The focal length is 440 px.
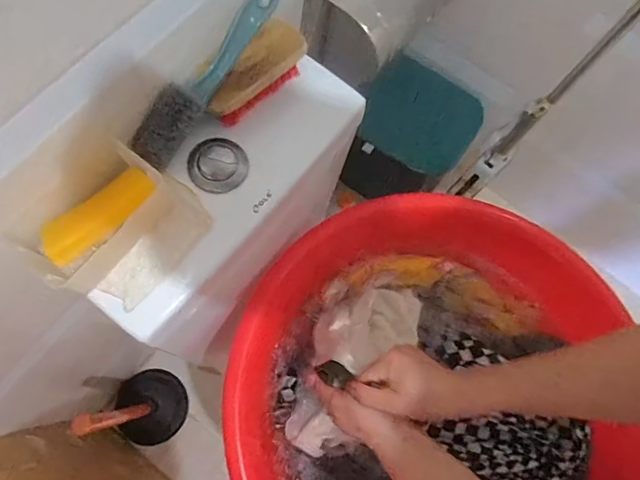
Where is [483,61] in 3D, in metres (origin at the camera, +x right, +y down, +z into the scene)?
(0.273, -0.302, 0.772)

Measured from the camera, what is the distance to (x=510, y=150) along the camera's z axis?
39.42 inches

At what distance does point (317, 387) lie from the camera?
1.690ft

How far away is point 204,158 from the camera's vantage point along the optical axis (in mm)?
427

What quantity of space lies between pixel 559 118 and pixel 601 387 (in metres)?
0.757

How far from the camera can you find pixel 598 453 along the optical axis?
2.032ft

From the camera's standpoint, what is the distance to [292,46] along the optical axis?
455mm

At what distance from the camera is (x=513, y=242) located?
65.0cm

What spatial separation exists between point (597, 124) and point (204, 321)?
929 mm

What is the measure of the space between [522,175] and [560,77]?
41.0 cm

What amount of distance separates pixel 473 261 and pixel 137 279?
49.0cm

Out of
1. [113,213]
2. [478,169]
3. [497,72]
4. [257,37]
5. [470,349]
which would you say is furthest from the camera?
[478,169]

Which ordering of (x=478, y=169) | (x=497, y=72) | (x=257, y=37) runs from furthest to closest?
1. (x=478, y=169)
2. (x=497, y=72)
3. (x=257, y=37)

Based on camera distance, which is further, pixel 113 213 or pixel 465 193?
pixel 465 193

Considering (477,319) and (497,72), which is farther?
(497,72)

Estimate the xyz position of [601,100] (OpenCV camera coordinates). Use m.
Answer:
(0.555, -0.278, 0.933)

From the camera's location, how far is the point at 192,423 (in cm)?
103.0

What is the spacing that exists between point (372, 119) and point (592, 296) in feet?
1.416

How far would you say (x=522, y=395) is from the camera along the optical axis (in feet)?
1.421

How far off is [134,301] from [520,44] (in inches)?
27.87

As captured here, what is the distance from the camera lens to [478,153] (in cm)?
101.6

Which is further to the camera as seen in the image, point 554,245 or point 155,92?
point 554,245

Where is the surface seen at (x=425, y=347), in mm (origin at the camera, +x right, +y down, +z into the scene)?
(146, 150, 639)
